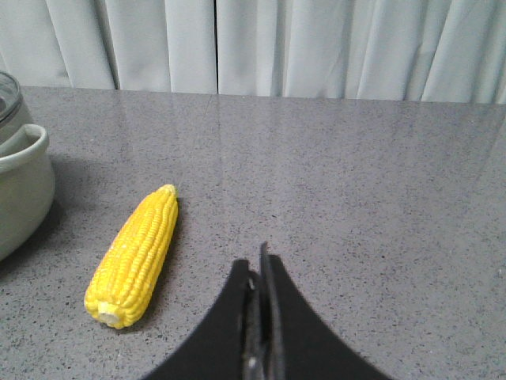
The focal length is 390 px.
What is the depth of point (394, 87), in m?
0.732
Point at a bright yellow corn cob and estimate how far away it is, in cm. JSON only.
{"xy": [122, 285], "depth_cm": 31.5}
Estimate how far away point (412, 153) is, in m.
0.584
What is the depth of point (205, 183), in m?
0.510
